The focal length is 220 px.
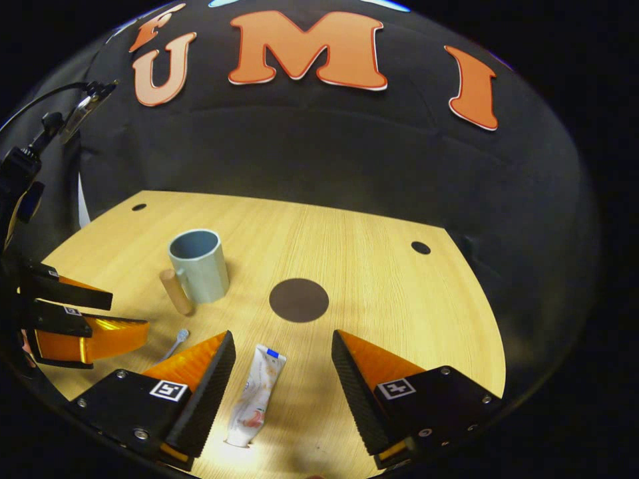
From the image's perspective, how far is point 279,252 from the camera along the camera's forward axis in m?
0.336

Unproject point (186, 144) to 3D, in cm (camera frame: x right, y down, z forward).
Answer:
(-34.6, -30.4, 43.7)

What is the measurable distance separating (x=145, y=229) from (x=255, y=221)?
0.819 feet

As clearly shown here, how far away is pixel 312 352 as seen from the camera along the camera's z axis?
195 mm

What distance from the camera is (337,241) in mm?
382

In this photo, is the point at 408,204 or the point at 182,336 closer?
the point at 182,336

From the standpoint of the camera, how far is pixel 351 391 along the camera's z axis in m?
0.085

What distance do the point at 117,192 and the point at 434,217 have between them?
0.950 metres

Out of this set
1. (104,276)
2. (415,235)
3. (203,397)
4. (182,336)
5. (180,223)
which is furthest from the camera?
(415,235)

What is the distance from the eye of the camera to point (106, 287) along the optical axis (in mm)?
195

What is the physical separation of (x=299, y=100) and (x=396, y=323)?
470mm

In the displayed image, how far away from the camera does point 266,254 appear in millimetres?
327

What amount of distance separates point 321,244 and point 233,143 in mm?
348

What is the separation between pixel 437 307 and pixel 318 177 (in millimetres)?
390

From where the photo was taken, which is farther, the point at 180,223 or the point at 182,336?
the point at 180,223

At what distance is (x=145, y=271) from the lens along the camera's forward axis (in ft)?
0.807

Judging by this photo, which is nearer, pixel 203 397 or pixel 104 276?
pixel 203 397

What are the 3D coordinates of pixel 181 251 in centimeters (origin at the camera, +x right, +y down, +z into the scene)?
(-16.3, 1.6, 21.4)

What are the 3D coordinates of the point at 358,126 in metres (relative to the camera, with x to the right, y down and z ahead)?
(0.090, -0.259, 0.370)

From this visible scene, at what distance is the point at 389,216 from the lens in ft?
1.719

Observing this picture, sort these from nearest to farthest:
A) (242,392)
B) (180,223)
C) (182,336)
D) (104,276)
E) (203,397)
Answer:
(203,397)
(242,392)
(182,336)
(104,276)
(180,223)

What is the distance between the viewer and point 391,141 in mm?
381

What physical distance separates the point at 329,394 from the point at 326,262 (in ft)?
0.711
